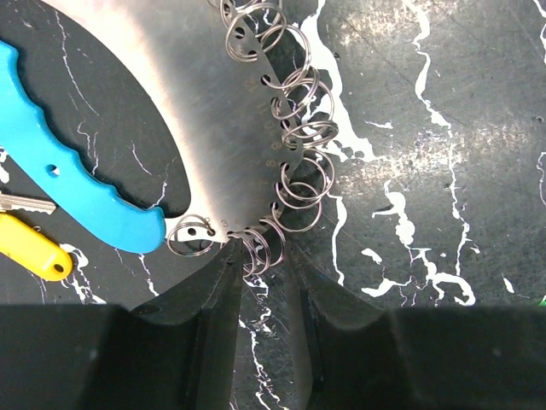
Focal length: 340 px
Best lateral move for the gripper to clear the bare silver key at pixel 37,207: right.
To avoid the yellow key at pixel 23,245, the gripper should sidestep right.
